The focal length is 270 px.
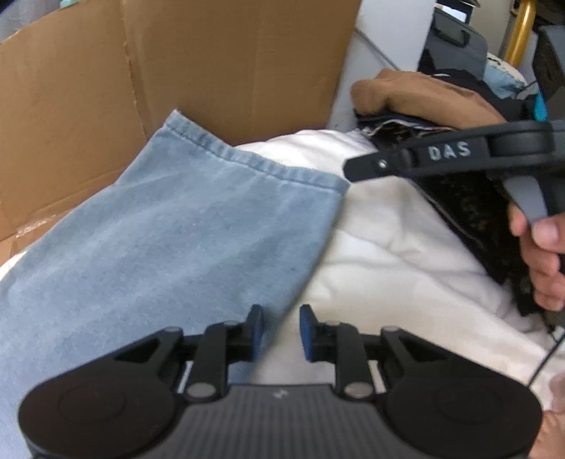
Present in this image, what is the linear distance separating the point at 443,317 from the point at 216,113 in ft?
0.941

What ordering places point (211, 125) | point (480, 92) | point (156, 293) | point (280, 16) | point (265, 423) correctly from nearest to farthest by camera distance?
1. point (265, 423)
2. point (156, 293)
3. point (280, 16)
4. point (211, 125)
5. point (480, 92)

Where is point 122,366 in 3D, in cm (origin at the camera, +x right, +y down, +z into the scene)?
(-4.5, 3.8, 6.0)

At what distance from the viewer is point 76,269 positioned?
172 mm

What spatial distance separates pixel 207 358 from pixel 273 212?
0.159 m

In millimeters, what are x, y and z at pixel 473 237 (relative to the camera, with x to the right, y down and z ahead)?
(187, 6, 218)

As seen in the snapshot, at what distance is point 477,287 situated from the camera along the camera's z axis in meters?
0.202

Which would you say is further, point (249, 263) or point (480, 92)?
point (480, 92)

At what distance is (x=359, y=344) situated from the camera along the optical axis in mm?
82

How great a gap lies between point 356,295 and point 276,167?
0.137m

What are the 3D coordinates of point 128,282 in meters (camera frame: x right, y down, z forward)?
(-0.113, 0.037, 0.172)

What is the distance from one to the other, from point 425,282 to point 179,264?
0.193 metres

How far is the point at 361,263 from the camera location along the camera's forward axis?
0.670ft

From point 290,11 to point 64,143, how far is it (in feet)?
0.844

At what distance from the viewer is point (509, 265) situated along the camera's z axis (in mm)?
195

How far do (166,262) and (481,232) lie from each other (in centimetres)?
28.2

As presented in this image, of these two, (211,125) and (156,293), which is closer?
(156,293)

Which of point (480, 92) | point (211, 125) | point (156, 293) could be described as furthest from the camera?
point (480, 92)

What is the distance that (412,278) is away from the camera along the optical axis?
0.198m

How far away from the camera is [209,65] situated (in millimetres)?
218

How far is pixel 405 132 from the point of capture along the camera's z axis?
10.06 inches

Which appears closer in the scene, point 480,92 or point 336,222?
point 336,222

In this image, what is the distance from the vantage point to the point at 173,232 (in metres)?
0.203
